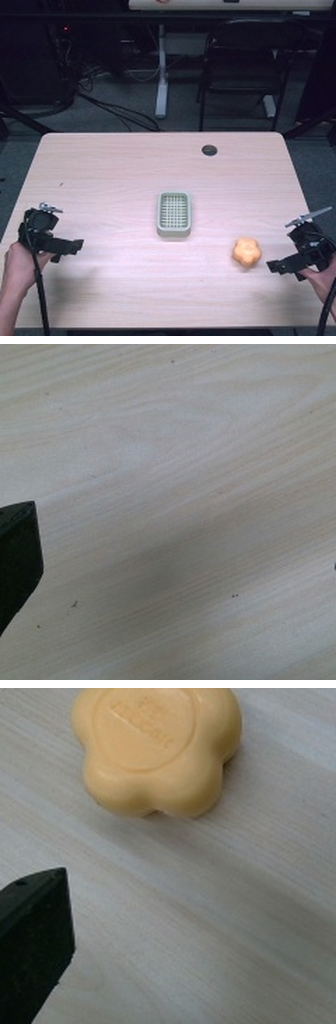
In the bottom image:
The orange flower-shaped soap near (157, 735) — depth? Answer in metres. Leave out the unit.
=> 0.134
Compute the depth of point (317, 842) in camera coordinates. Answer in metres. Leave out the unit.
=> 0.150
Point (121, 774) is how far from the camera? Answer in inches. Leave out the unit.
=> 5.4
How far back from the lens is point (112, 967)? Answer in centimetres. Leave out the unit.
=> 16.7
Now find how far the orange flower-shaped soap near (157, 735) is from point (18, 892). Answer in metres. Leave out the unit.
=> 0.076
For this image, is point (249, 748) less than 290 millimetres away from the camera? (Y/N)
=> Y
